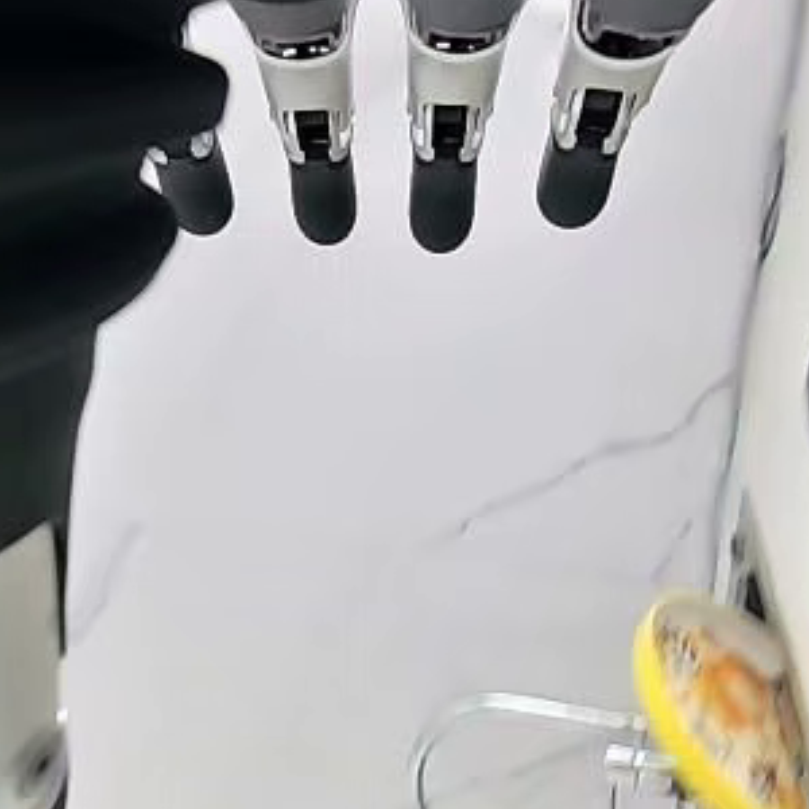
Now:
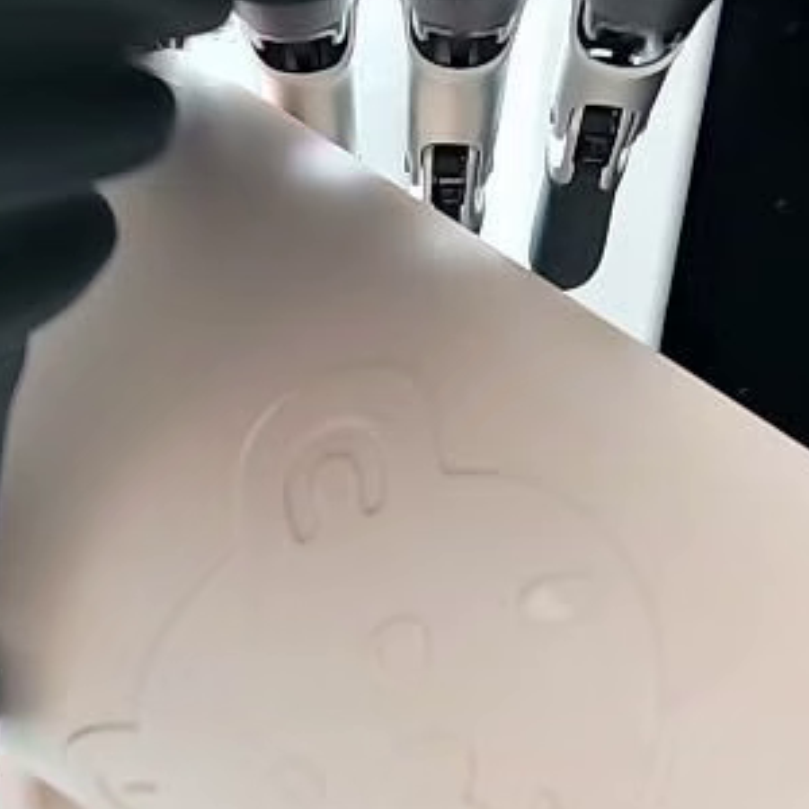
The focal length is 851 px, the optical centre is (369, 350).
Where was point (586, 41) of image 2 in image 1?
on the gripper
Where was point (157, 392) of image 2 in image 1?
out of view
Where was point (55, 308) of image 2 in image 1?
on the gripper
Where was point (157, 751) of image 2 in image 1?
out of view
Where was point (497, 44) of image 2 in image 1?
on the gripper
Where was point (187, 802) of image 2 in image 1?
out of view
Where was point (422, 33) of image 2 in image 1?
on the gripper
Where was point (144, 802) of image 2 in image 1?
out of view
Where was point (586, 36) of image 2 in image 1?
on the gripper
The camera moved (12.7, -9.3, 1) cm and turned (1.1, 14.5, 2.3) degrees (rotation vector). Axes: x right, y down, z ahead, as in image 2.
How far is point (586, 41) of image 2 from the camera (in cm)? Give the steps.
Same point in image 1: it moves with the camera, so can't triangulate
Depth ≈ 11.9 cm
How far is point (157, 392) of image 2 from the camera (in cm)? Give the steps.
Same point in image 1: out of view, so can't triangulate
Depth ≈ 9.1 cm
